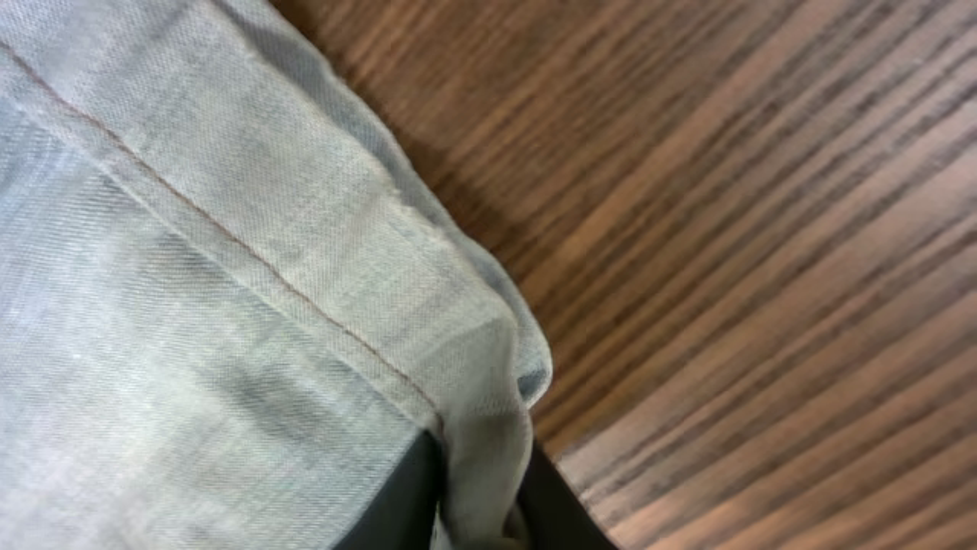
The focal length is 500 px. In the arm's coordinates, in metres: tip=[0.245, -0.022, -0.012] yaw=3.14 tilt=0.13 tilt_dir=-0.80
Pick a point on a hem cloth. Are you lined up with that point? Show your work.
Hem cloth: at (477, 489)
Spot straight below the gripper: (483, 455)
Error right in the image ~ 0.001 m
Error up in the image ~ 0.008 m (measured parallel to the ground, though from here the point appears below the landing spot)
Image right, in the arm's axes = (cos(yaw), sin(yaw)) = (cos(3.14), sin(3.14)) = (-1.000, 0.002)
Image up, in the arm's axes = (-sin(yaw), cos(yaw)) = (-0.002, -1.000)
Move = error right * image right + error up * image up = 0.001 * (-1.000, 0.002) + 0.008 * (-0.002, -1.000) = (-0.001, -0.008) m
Target = tip + move = (0.245, -0.022) + (-0.001, -0.008) = (0.244, -0.030) m
Distance to move = sqrt((-0.001)**2 + (-0.008)**2) = 0.008 m
Lined up (within 0.02 m)? 0.008 < 0.02, so yes
